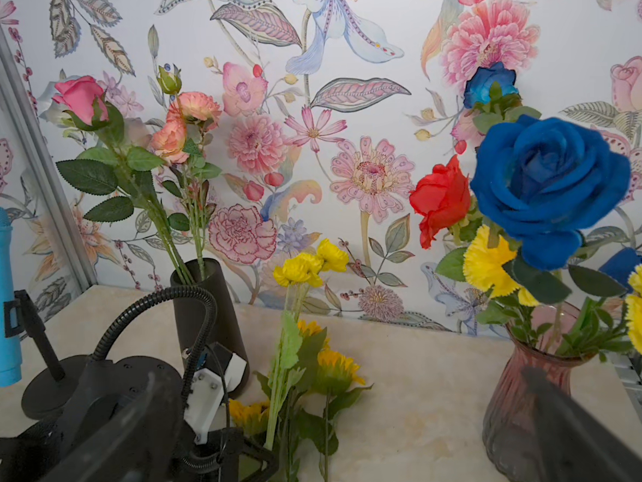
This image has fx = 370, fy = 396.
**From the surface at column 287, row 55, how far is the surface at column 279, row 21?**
4.9 centimeters.

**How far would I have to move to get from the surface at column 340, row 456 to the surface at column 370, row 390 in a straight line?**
11.0 centimeters.

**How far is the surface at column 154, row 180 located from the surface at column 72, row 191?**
42.4 centimeters.

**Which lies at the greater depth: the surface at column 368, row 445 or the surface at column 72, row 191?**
The surface at column 72, row 191.

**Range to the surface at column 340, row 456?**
54.3 centimeters.

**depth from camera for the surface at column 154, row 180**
56.8 centimeters.

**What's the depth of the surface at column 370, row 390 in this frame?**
62.4 centimeters.

